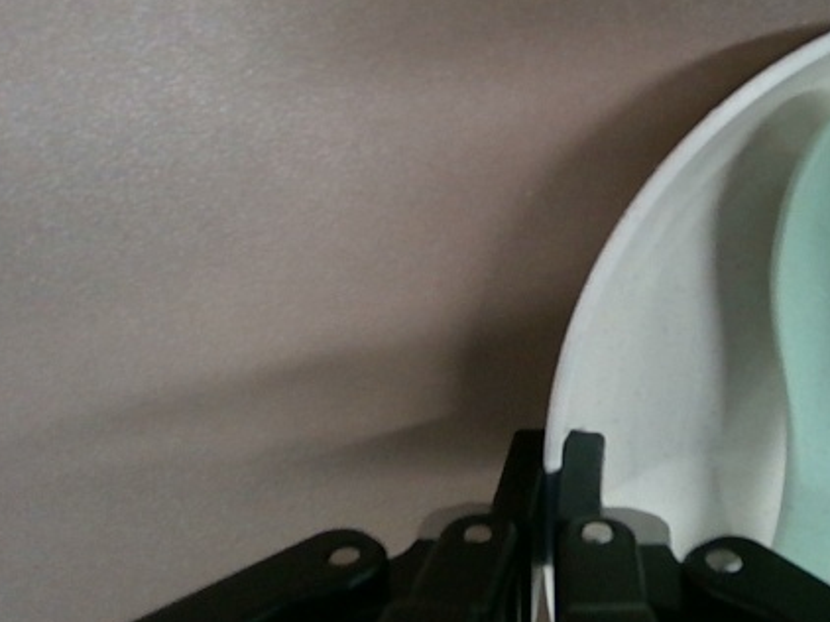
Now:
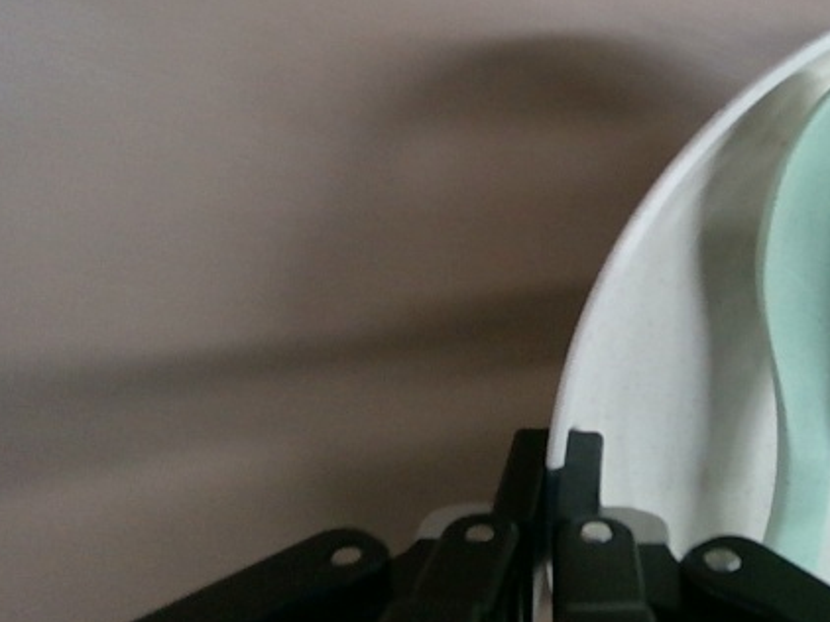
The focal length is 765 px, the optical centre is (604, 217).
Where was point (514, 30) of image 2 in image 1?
out of view
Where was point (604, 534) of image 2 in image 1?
on the gripper
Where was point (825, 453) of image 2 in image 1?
moved
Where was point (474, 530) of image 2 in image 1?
on the gripper
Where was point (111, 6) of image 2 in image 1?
out of view
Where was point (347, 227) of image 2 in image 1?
out of view
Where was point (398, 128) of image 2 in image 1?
out of view
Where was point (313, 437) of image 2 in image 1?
out of view
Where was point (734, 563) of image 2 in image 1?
on the gripper
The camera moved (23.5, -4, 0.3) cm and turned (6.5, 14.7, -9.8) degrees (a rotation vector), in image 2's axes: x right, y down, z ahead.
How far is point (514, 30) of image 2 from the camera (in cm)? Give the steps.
In image 1: out of view, so can't triangulate
Depth by eye ≈ 23.3 cm
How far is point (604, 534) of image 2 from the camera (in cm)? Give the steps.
In image 1: it moves with the camera, so can't triangulate
Depth by eye ≈ 11.8 cm
